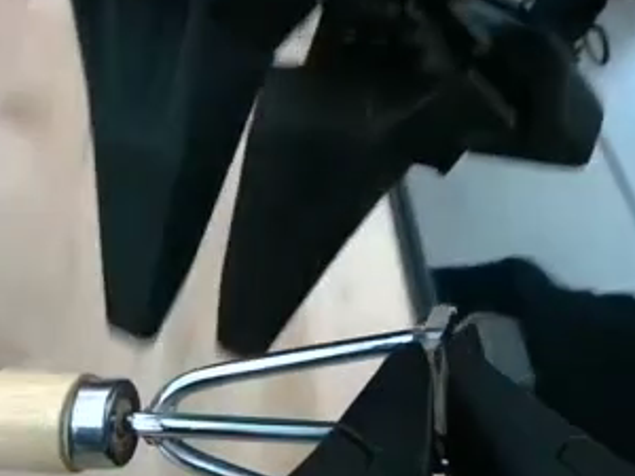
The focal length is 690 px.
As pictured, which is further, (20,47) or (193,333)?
(20,47)

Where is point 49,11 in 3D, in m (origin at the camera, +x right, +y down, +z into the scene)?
(-0.160, -0.136, 0.427)

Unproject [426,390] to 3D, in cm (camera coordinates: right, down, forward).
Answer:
(1.4, 1.9, 8.6)

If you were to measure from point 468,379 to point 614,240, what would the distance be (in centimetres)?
229.3

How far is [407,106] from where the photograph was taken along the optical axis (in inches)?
5.33

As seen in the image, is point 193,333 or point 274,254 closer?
point 274,254

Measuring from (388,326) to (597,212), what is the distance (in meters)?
2.092

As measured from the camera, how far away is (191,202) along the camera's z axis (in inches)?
4.56

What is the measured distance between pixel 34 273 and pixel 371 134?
224mm

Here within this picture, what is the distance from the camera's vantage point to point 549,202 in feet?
7.048

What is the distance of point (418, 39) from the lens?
135 mm

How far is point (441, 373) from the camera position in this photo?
93 millimetres

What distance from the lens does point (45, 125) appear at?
36.9cm

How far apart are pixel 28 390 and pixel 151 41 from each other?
61 millimetres

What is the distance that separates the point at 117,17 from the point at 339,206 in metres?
0.053

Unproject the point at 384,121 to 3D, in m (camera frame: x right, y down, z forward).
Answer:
(0.013, -0.023, 0.136)

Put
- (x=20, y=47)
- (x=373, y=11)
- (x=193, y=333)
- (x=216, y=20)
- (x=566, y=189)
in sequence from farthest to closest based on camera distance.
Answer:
(x=566, y=189) > (x=20, y=47) > (x=193, y=333) > (x=373, y=11) > (x=216, y=20)

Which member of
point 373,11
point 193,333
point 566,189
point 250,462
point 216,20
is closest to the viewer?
point 216,20

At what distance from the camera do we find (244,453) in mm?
279

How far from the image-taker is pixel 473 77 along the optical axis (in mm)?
139

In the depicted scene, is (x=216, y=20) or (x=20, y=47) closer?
(x=216, y=20)

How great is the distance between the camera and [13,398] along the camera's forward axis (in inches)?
4.54
